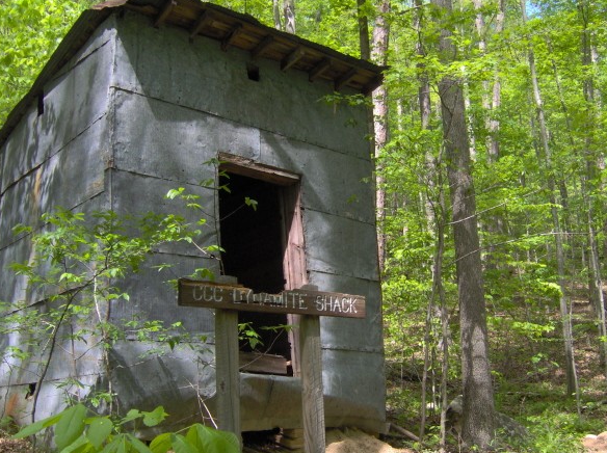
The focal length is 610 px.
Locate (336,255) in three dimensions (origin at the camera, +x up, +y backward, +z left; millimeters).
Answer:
(-381, -8161, -436)

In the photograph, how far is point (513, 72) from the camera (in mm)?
9293

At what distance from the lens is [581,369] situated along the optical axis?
15.2 meters

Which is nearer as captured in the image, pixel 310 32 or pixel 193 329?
pixel 193 329

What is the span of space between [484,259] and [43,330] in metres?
13.1

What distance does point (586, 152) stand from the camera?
14.2 meters

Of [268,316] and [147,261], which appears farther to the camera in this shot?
[268,316]

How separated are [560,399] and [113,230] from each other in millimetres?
11207

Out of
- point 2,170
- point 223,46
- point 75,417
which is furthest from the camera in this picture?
point 2,170

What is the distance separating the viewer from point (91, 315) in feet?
20.3

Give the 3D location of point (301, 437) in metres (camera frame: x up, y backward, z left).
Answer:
(-2.55, -7.38, 0.02)

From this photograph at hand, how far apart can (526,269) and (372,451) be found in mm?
9753

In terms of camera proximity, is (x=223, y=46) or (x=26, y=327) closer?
(x=26, y=327)

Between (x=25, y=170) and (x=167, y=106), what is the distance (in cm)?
307

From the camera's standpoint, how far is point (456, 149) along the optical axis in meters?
9.30

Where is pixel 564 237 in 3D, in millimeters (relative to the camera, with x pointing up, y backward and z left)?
(-369, -20644, -8833)

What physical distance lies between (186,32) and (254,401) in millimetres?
4400

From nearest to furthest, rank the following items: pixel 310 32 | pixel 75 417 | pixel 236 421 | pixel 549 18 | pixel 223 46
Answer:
pixel 75 417 → pixel 236 421 → pixel 223 46 → pixel 549 18 → pixel 310 32

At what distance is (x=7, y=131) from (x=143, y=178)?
4.37 m

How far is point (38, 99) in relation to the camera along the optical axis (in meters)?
8.63

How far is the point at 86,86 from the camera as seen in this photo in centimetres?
723

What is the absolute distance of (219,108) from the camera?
24.5 feet

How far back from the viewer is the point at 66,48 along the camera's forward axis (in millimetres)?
7596
